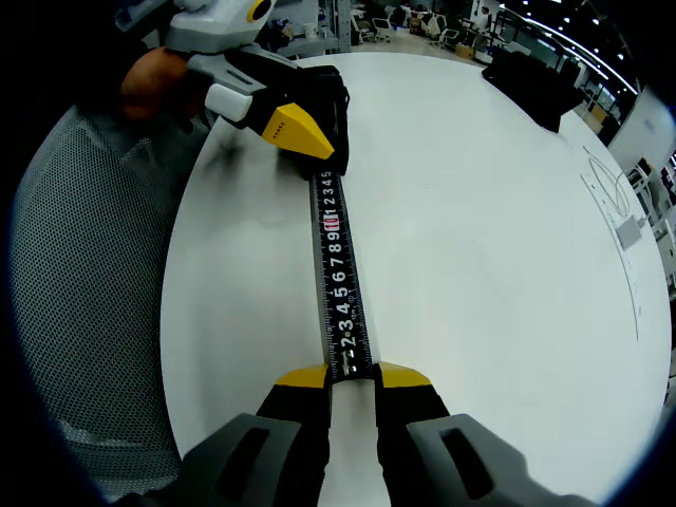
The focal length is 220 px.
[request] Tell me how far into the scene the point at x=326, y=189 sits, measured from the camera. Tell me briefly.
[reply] Maybe 6.4 in.
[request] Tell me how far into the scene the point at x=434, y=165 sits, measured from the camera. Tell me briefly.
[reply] Maybe 7.4 in.
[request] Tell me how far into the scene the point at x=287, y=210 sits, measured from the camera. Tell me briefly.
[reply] Maybe 6.8 in.
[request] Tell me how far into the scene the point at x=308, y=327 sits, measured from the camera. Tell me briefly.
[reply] Maybe 5.3 in.
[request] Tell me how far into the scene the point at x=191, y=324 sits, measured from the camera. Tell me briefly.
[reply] Maybe 5.4 in.
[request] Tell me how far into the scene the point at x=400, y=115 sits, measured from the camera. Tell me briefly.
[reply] Maybe 8.8 in.
